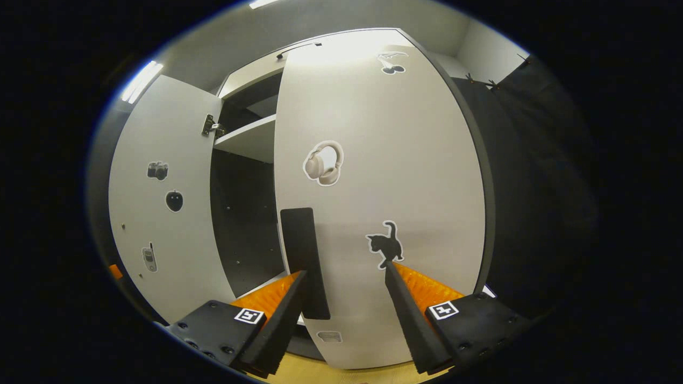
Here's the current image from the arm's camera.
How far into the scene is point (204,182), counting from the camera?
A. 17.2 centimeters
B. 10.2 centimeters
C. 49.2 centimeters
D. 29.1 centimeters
D
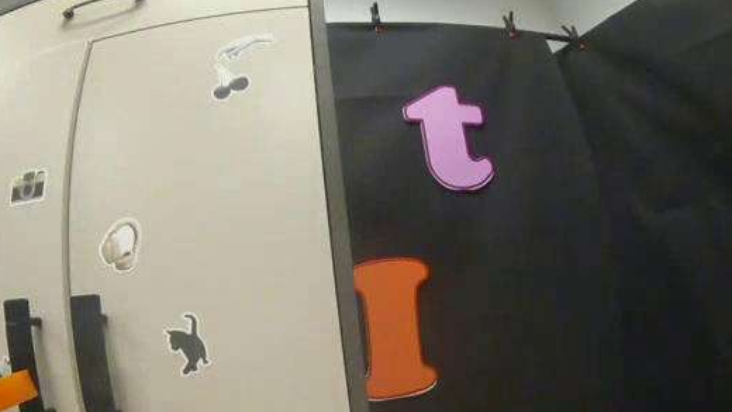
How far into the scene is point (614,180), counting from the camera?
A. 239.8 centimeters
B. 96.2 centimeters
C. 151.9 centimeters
B
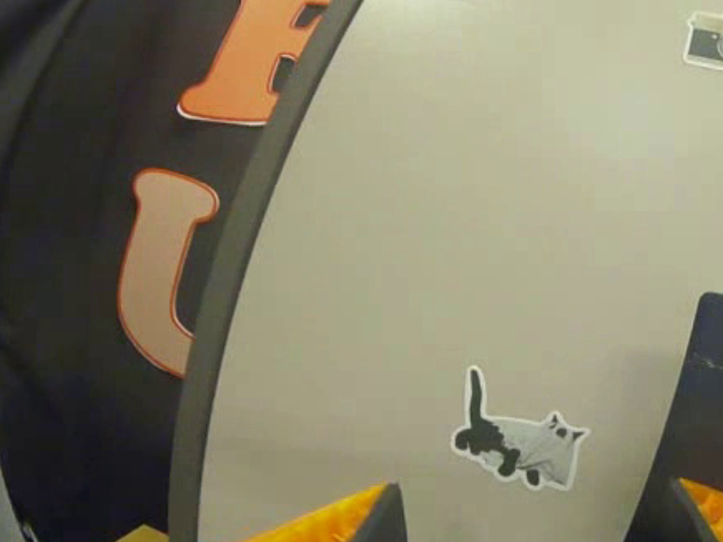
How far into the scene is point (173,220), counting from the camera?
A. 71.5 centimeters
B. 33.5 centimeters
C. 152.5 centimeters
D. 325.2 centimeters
A
